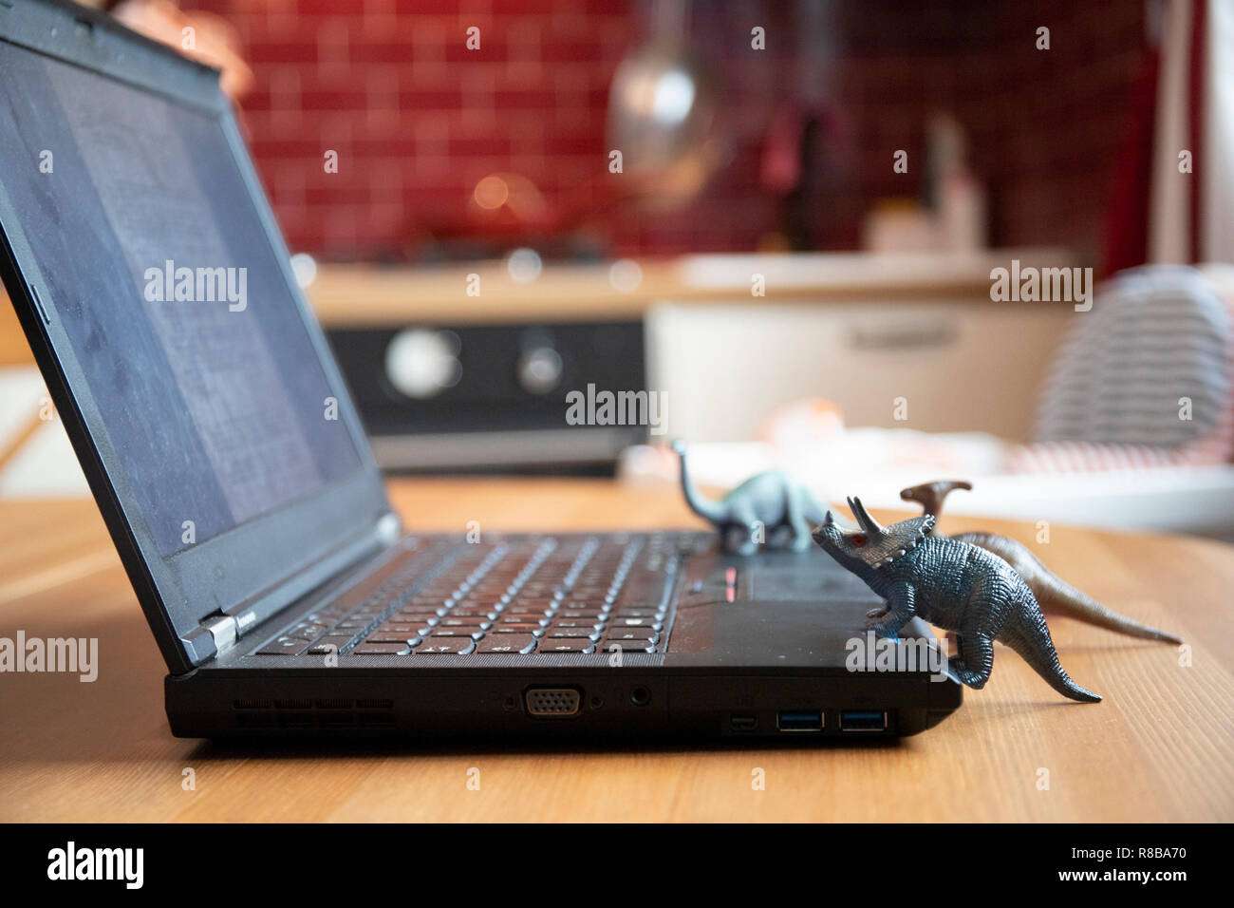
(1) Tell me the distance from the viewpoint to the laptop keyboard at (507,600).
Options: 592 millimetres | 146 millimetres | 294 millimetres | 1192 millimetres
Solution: 592 millimetres
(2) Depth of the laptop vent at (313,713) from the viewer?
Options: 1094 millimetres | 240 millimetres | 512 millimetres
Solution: 512 millimetres
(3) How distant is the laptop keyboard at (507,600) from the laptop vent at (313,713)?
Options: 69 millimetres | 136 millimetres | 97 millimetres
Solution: 97 millimetres
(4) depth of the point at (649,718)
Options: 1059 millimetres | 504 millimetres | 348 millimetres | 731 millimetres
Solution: 504 millimetres
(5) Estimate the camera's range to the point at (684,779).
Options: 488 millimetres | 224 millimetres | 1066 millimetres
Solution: 488 millimetres
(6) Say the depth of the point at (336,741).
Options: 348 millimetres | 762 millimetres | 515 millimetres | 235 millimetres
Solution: 515 millimetres
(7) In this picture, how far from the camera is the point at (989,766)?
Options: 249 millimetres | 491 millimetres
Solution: 491 millimetres
